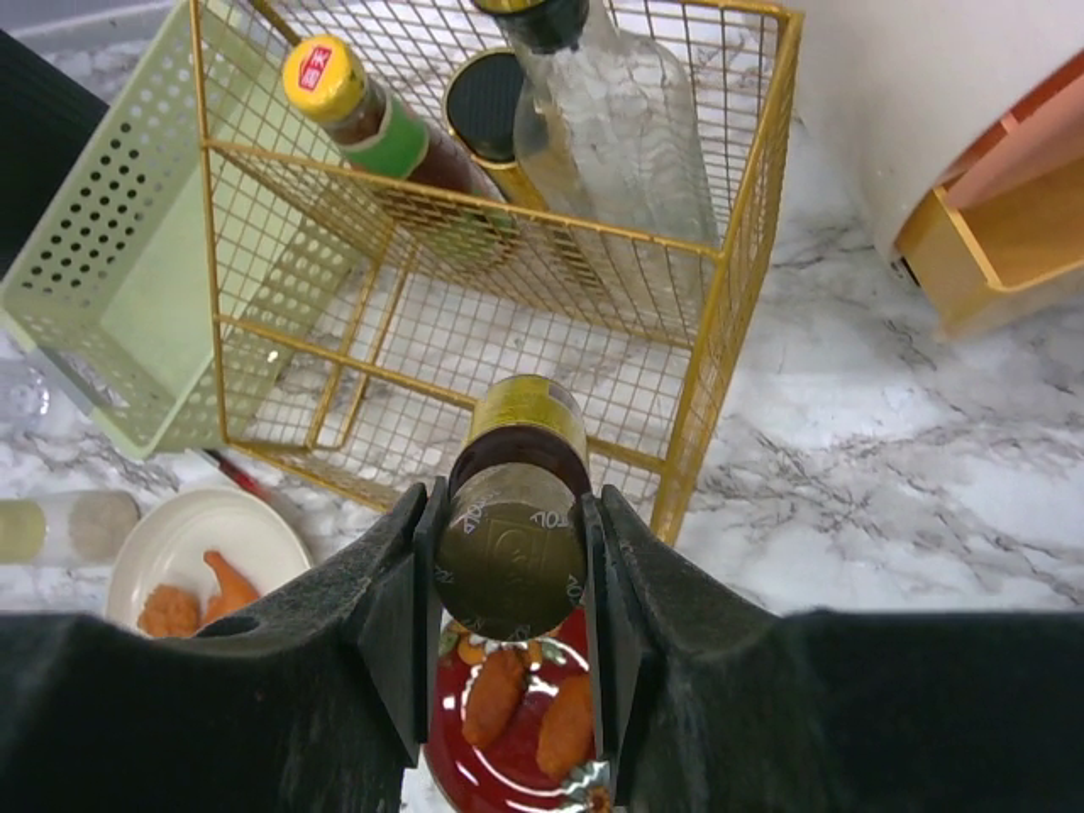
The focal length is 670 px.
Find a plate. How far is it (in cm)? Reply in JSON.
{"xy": [224, 520], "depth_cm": 52.1}
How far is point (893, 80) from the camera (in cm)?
23.7
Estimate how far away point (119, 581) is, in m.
0.520
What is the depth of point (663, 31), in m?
0.464
